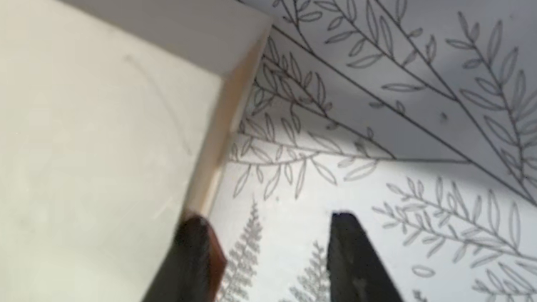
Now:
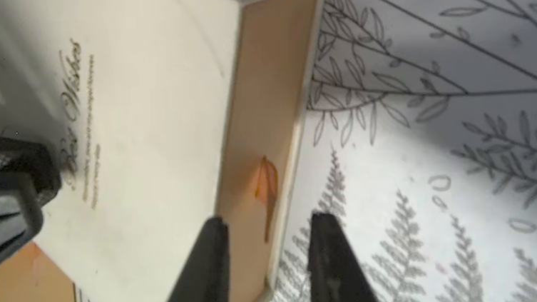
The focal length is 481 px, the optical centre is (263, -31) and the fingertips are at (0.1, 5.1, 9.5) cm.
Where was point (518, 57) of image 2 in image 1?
[443, 132]
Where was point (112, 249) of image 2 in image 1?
out of view
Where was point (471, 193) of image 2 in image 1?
[384, 244]
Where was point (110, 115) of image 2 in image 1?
[9, 184]
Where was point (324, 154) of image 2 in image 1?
[244, 206]
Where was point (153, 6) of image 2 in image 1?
[98, 67]
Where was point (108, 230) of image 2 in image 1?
out of view
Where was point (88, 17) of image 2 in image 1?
out of view
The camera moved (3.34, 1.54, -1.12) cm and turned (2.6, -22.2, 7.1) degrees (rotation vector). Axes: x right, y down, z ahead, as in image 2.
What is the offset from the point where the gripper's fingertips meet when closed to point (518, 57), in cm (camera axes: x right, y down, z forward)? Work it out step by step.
In image 1: (443, 132)
Lens distortion: small
Corrected for the turn = (443, 132) rotated by (-2.6, 22.2, -7.1) degrees = (743, 163)
Parallax in x = 743 - 518 = 225 px
Pixels from centre = 743 - 263 = 480 px
Depth = (focal length × move right - pixels from centre × move ahead) / parallax = (481 × 3.34 - 480 × (-1.12)) / 225 = (1606.54 - (-537.6)) / 225 = 2144.14 / 225 = 9.5 cm
Right of the camera ≈ 5.1 cm
Down from the camera ≈ 1.6 cm
Offset = (right, down, depth) - fingertips = (5.1, 1.6, 9.5) - (0.1, 5.1, 9.5) = (5.0, -3.5, 0.0) cm
Between the fingers? no
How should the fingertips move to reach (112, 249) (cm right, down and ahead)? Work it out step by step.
In image 1: out of view, so can't triangulate
Depth by eye ≈ 12.2 cm
Right of the camera ≈ -3.9 cm
Down from the camera ≈ 6.6 cm
Offset = (right, down, depth) - fingertips = (-3.9, 6.6, 12.2) - (0.1, 5.1, 9.5) = (-4.0, 1.5, 2.7) cm
Between the fingers? no
